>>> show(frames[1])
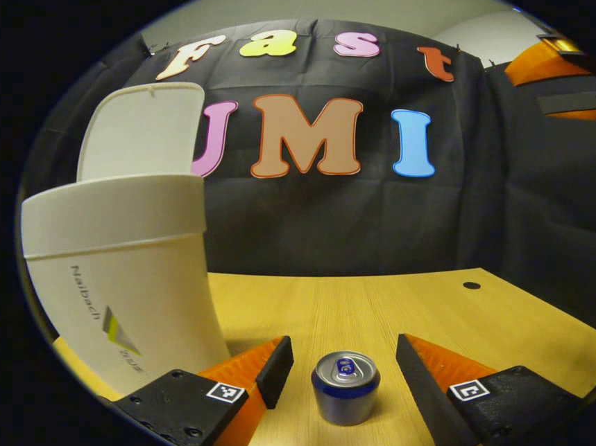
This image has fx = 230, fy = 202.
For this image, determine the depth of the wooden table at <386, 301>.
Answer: 447 mm
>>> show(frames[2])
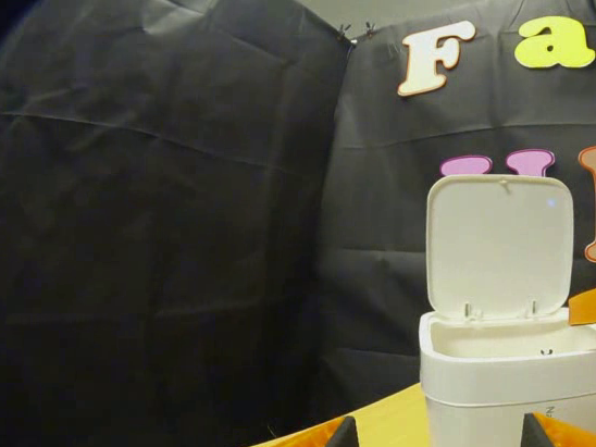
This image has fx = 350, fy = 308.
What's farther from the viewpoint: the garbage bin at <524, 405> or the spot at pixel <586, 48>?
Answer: the spot at pixel <586, 48>
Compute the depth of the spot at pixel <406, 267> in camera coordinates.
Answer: 916 mm
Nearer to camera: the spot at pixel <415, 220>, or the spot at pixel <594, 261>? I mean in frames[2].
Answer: the spot at pixel <594, 261>
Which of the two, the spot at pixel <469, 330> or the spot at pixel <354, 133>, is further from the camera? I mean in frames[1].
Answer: the spot at pixel <354, 133>
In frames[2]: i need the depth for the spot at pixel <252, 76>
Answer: 839 mm
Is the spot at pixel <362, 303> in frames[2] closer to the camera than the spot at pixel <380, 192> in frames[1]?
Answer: nope
